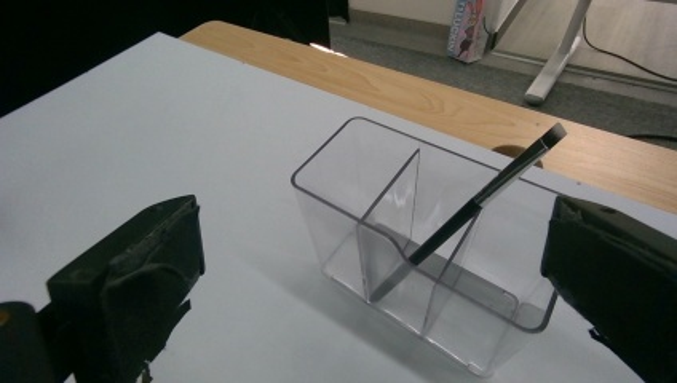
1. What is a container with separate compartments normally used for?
Storing and sorting small items
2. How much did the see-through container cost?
The photo can't tell us its price.
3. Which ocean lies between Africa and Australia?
The Indian Ocean lies between Africa and Australia.
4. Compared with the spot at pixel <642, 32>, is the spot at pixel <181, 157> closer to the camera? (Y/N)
Y.
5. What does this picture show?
A clear, divided plastic container with a slim dark brush-like item leaning in it stands on a white surface, between two dark gripper fingers.
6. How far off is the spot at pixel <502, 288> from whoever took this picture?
231 mm.
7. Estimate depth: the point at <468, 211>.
174 mm.
